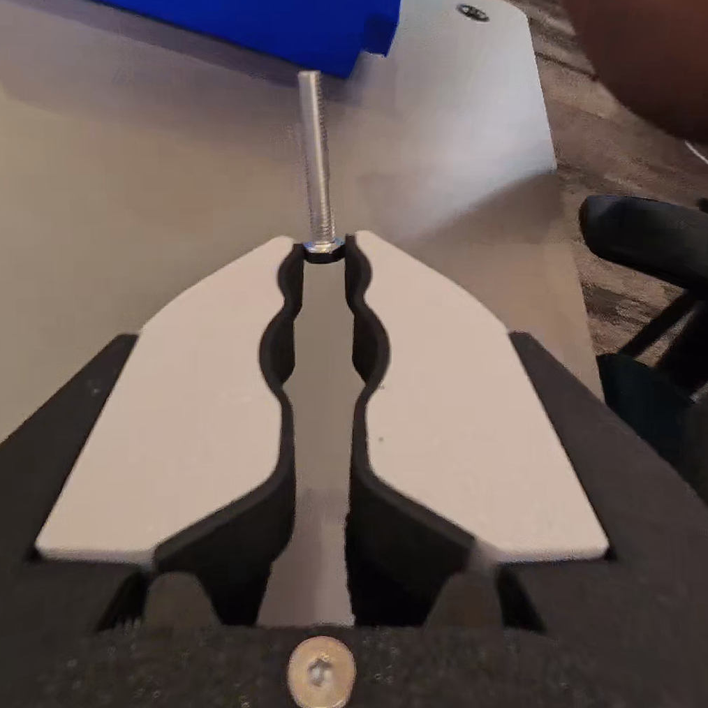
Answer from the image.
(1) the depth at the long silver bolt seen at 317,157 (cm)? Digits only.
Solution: 12.4
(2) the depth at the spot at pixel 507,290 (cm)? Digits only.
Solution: 29.3
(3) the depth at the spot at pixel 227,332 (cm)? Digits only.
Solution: 9.4
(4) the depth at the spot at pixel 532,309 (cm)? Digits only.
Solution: 29.0
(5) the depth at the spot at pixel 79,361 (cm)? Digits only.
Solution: 19.6
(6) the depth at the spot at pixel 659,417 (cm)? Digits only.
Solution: 40.6
